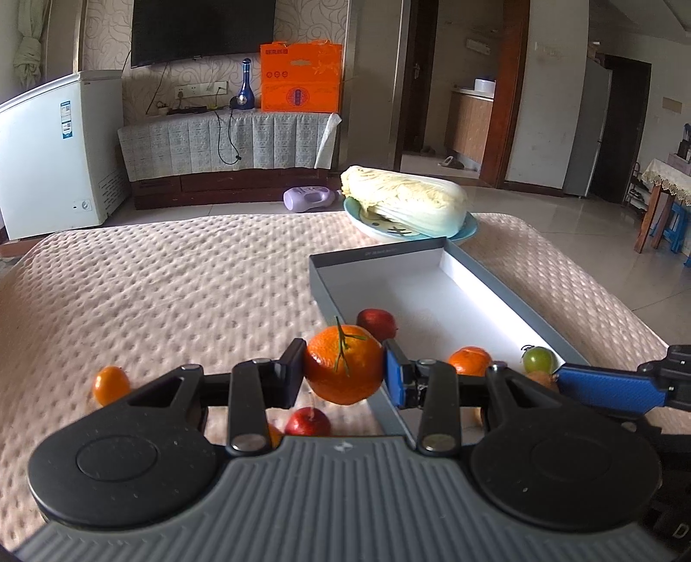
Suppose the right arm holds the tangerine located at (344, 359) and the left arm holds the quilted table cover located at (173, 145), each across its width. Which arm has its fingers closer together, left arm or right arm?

right arm

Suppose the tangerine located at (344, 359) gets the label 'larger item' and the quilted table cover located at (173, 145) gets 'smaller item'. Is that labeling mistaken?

yes

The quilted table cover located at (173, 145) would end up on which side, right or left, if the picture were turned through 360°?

left

